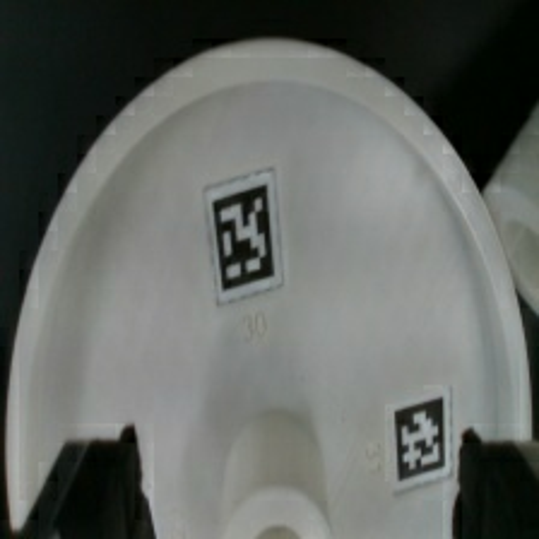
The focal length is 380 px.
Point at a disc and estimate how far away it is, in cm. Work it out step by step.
Pixel: (273, 265)
Edge pixels: (30, 289), (511, 289)
Span in the image = 511 − 30 = 481 px
Actual span ≈ 16.5 cm
Depth = focal length × actual span ÷ span in the image = 380 × 16.5 ÷ 481 = 13.0 cm
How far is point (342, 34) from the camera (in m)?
0.132
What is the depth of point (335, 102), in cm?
12.8
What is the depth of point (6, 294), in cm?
14.3
